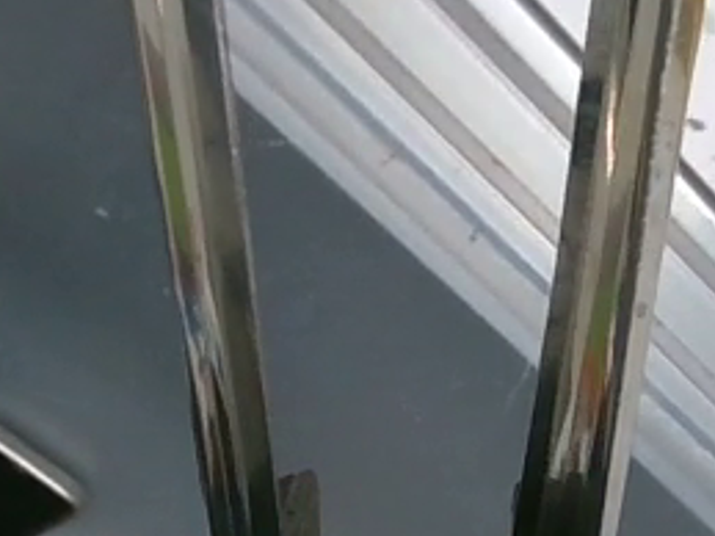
Could you estimate how far pixel x=37, y=92 is from the camera? ~357 mm.
Distance from pixel x=92, y=454 to pixel x=75, y=462? ~19 mm.
Please give distance of pixel x=628, y=214 from pixel x=713, y=479. ~321 mm.
Estimate how far from the lens pixel x=628, y=214 is. ~67 mm.
Is the camera more than 250 mm away from pixel x=75, y=462? Yes.
Could you estimate how far pixel x=92, y=454 is from the camera? ~524 mm.
I want to know how far pixel x=37, y=92 is from pixel x=282, y=122. ~87 mm.
What is the depth separation between pixel x=713, y=479 and pixel x=150, y=360, the farther of the two? ~84 mm.
